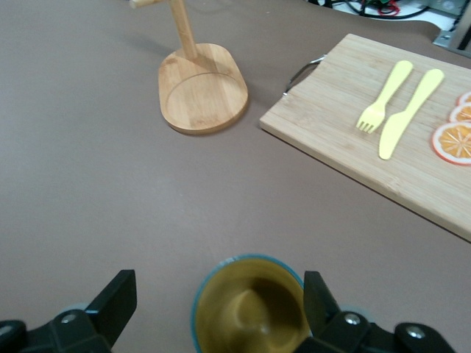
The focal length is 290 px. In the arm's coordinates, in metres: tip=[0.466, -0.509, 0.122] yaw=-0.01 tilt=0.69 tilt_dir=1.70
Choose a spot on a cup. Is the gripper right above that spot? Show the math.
Cup: at (251, 309)
Going straight down, the gripper lands at: (244, 320)
Error right in the image ≈ 0.007 m
Error up in the image ≈ 0.009 m
Image right, in the arm's axes = (cos(yaw), sin(yaw)) = (cos(-0.01), sin(-0.01)) = (1.000, -0.010)
Image up, in the arm's axes = (-sin(yaw), cos(yaw)) = (0.010, 1.000)
Move = error right × image right + error up × image up = 0.007 × (1.000, -0.010) + 0.009 × (0.010, 1.000) = (0.007, 0.009) m
Target = tip + move = (0.466, -0.509) + (0.007, 0.009) = (0.473, -0.500) m
Distance to move = √(0.007² + 0.009²) = 0.011 m
Lined up (within 0.02 m)? 0.011 < 0.02, so yes
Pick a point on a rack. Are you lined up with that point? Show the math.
Rack: at (202, 88)
Going straight down, the gripper lands at: (244, 320)
Error right in the image ≈ -0.057 m
Error up in the image ≈ 0.335 m
Image right, in the arm's axes = (cos(yaw), sin(yaw)) = (cos(-0.01), sin(-0.01)) = (1.000, -0.010)
Image up, in the arm's axes = (-sin(yaw), cos(yaw)) = (0.010, 1.000)
Move = error right × image right + error up × image up = -0.057 × (1.000, -0.010) + 0.335 × (0.010, 1.000) = (-0.054, 0.336) m
Target = tip + move = (0.466, -0.509) + (-0.054, 0.336) = (0.412, -0.173) m
Distance to move = √((-0.054)² + 0.336²) = 0.340 m
Lined up (within 0.02 m)? 0.340 ≥ 0.02, so no
